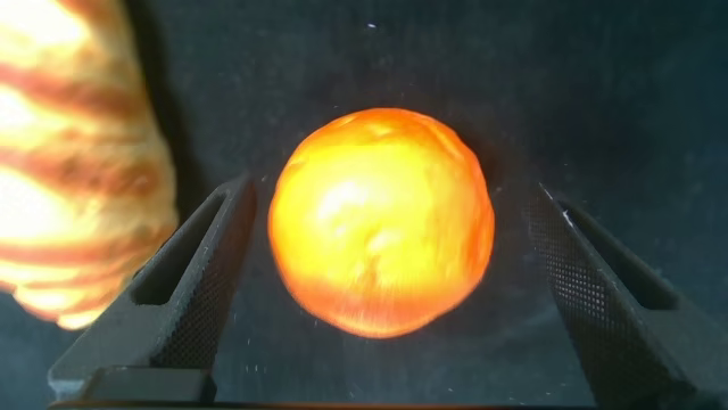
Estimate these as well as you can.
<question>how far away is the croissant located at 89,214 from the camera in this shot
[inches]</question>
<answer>4.9in.</answer>
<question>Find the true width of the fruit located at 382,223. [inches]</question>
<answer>2.4in.</answer>
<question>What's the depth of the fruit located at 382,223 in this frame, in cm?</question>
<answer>8.8cm.</answer>
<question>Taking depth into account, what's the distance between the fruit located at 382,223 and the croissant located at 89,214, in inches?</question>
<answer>4.1in.</answer>
